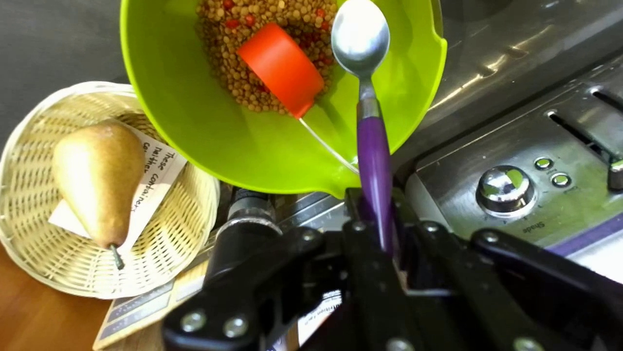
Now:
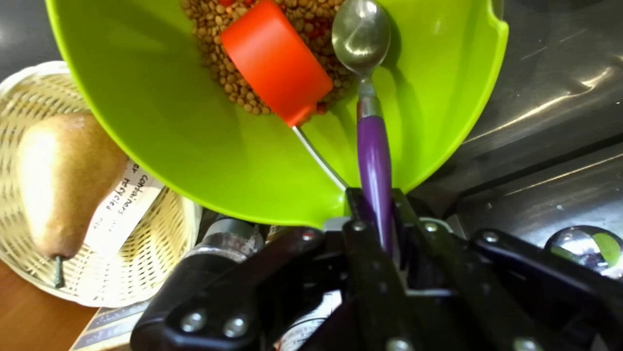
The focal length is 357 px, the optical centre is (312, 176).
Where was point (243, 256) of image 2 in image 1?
[269, 221]
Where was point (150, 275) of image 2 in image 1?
[167, 261]
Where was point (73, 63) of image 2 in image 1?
[136, 83]
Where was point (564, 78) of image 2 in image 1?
[476, 65]
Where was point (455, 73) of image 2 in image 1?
[412, 70]
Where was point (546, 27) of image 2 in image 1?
[463, 32]
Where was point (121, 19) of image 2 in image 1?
[160, 45]
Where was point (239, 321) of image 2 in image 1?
on the gripper
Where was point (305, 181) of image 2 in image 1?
[308, 158]
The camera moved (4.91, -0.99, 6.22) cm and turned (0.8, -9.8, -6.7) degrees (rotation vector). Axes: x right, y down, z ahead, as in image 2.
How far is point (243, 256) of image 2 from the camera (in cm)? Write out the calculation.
Same point in image 1: (269, 221)
Lens distortion: small
Without the rotation = (269, 221) rotated by (-0.8, 9.8, 6.7) degrees = (325, 224)
Parallax in x = 325 - 243 = 82 px
Pixels from centre = 325 - 312 = 13 px
Depth = (focal length * move right - pixels from centre * move ahead) / parallax = (357 * 4.91 - 13 * 6.22) / 82 = (1752.87 - 80.86) / 82 = 1672.01 / 82 = 20.4 cm
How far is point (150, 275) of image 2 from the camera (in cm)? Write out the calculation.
Same point in image 1: (167, 261)
Lens distortion: small
Without the rotation = (167, 261) rotated by (-0.8, 9.8, 6.7) degrees = (225, 248)
Parallax in x = 225 - 150 = 75 px
Pixels from centre = 225 - 312 = -87 px
Depth = (focal length * move right - pixels from centre * move ahead) / parallax = (357 * 4.91 - (-87) * 6.22) / 75 = (1752.87 - (-541.14)) / 75 = 2294.01 / 75 = 30.6 cm
